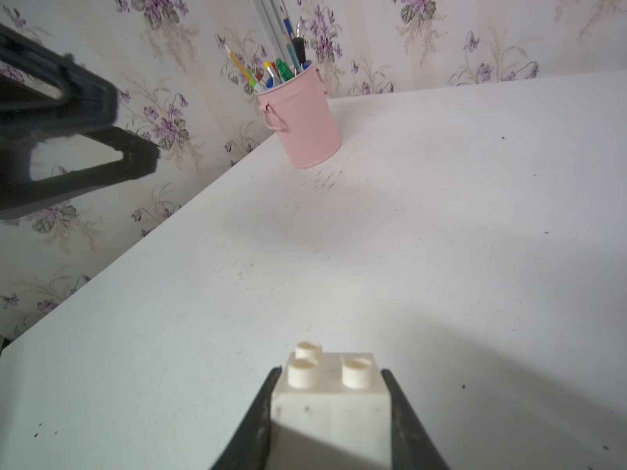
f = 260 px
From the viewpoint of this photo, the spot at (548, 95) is 30.1 cm away.
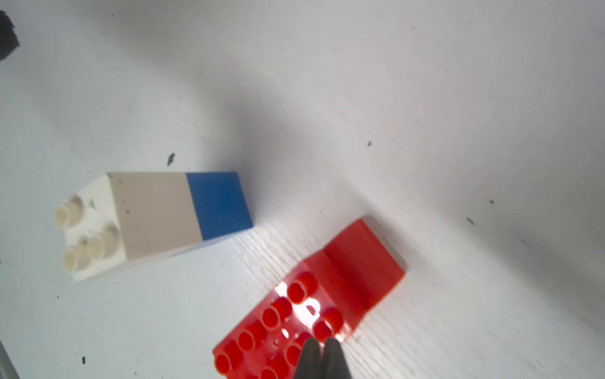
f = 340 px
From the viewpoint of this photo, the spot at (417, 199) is 14.9 cm away.
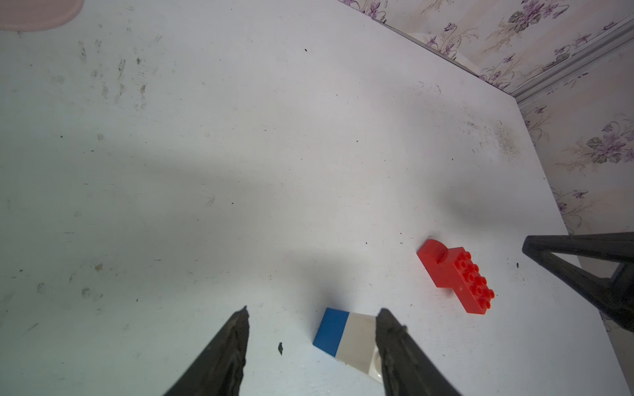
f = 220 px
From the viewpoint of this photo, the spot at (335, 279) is 22.4 cm away.
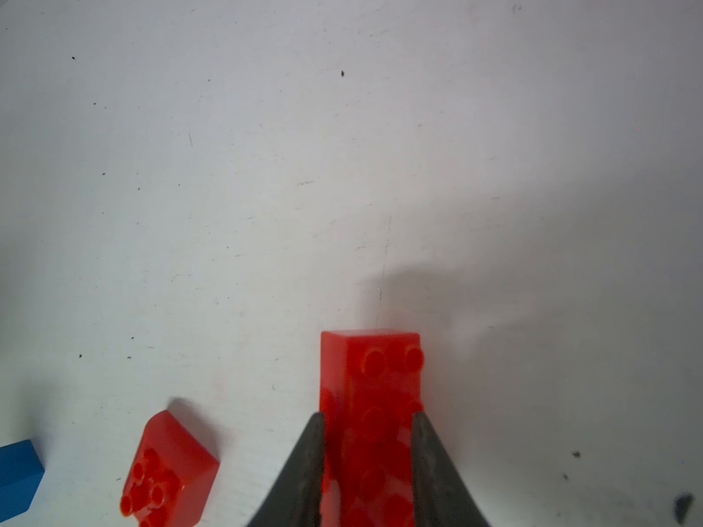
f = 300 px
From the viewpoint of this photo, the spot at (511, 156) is 11.3 cm away.
